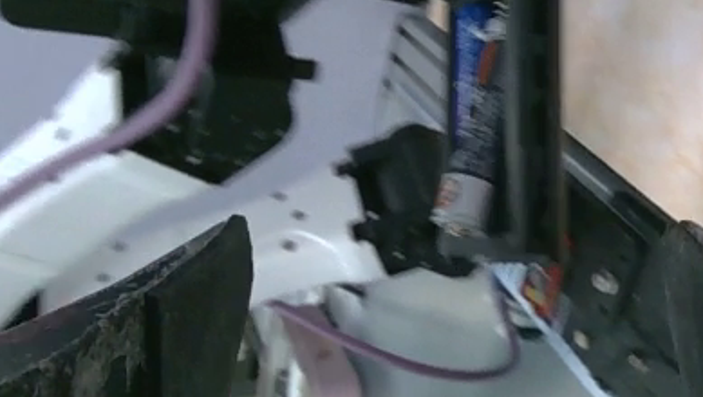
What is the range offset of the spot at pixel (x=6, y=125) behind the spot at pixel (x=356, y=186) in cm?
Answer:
23.3 cm
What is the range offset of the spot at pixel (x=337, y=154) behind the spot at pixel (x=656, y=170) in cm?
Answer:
39.0 cm
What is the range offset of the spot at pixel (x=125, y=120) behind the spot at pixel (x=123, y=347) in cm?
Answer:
25.3 cm
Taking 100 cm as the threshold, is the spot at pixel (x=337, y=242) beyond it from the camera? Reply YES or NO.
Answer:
NO
